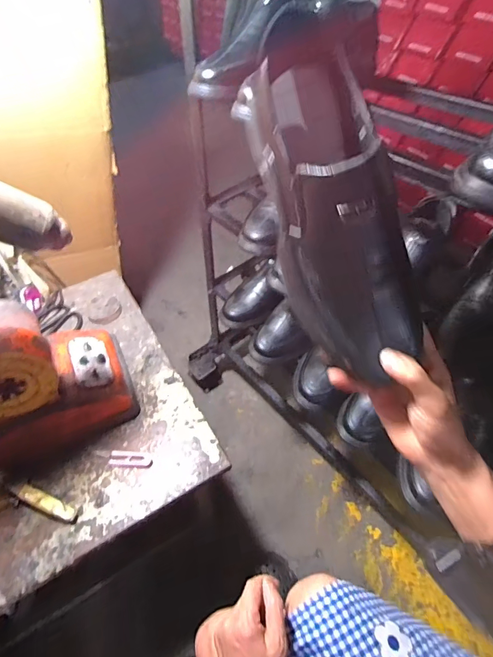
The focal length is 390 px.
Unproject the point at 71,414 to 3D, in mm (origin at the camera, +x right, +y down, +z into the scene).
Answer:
(-281, 136, 613)

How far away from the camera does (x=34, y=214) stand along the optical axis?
41.5 centimetres

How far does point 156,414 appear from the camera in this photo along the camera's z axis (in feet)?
2.26

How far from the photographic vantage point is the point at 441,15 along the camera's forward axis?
137.0 cm

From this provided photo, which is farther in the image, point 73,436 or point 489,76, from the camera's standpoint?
point 489,76

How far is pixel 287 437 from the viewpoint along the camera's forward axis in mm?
1079

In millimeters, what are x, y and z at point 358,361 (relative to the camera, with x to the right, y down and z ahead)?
(94, 27, 337)

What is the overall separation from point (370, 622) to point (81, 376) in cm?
50.8

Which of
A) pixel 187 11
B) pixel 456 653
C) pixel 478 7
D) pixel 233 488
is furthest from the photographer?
pixel 478 7

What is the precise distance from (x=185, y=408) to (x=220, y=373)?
47.6cm

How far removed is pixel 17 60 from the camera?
0.62 m

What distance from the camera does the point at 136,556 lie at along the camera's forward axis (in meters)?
0.84

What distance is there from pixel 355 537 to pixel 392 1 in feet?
6.12

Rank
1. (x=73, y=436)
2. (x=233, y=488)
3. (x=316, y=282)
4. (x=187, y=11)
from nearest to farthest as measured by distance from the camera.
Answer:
(x=316, y=282)
(x=187, y=11)
(x=73, y=436)
(x=233, y=488)

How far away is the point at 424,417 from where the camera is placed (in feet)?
1.09

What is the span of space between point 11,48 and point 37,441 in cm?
66.3

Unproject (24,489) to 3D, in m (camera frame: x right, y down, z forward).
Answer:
(-0.342, 0.246, 0.593)

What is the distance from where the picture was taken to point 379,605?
1.538 feet

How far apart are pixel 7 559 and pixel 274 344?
0.54m

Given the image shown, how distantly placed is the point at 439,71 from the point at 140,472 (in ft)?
5.55

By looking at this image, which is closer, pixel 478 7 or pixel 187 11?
pixel 187 11

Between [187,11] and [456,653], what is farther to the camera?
[187,11]

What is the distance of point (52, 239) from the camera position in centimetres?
44.4
